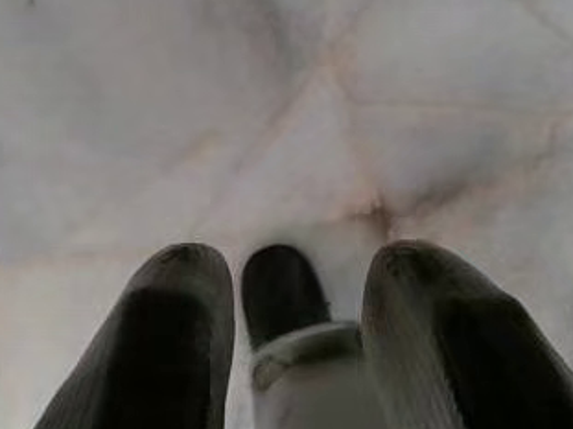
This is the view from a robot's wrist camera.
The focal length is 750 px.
I need the actual distance from the spot at (x=509, y=92) to the spot at (x=17, y=39), not the on-screen one. (Unit: inches) No need to be exact. Use a full sentence.

A straight line from the spot at (x=509, y=92) to the spot at (x=17, y=39) would be 17 inches long.

Quick one: depth of the spot at (x=459, y=242) in inches? No need to be exact. Use a full sentence.

From where the picture was taken, the spot at (x=459, y=242) is about 26 inches away.

What distance separates the spot at (x=459, y=242) from the spot at (x=45, y=146) in inches? No need to be exact. Use a full sentence.

A straight line from the spot at (x=459, y=242) to the spot at (x=45, y=146) would be 15 inches long.

Looking at this photo, what's the depth of the spot at (x=11, y=185) in inches? No need to be exact. Tell me briefly.

The scene depth at the spot at (x=11, y=185) is 26 inches.

In this picture, how far from the camera is the spot at (x=196, y=11) in inches? No need to be exact. Use a full sentence.

The image puts the spot at (x=196, y=11) at a depth of 26 inches.

Need depth of the spot at (x=17, y=39) from the camera. (Unit: inches) No need to be exact. Tell me briefly.

The spot at (x=17, y=39) is at a depth of 26 inches.

Estimate the camera's range to the spot at (x=509, y=92). (Unit: inches) No need to be exact. Use a full sentence.

From the viewpoint of this photo, the spot at (x=509, y=92) is 26 inches away.

Who is nearer to the camera, the spot at (x=45, y=146) or the spot at (x=222, y=371)? Use a full sentence.

The nearer to the camera, of the spot at (x=45, y=146) and the spot at (x=222, y=371), is the spot at (x=222, y=371).

